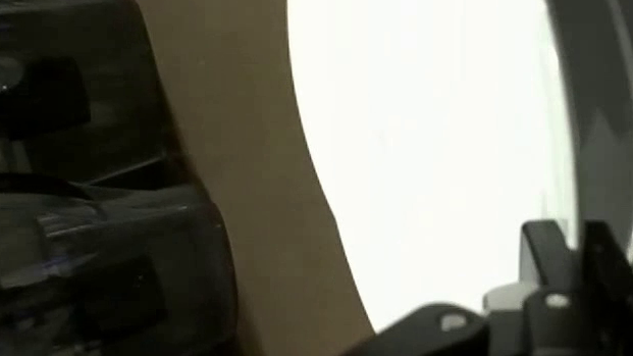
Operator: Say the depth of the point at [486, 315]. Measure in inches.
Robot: Around 5.1 in.
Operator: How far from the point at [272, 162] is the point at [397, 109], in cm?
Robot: Around 24.2 cm.
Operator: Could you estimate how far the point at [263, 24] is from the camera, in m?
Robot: Around 0.442 m.
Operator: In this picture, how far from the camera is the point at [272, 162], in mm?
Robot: Around 494 mm.
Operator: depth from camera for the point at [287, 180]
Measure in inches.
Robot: Around 19.0 in.
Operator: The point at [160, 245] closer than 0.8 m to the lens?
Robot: Yes.
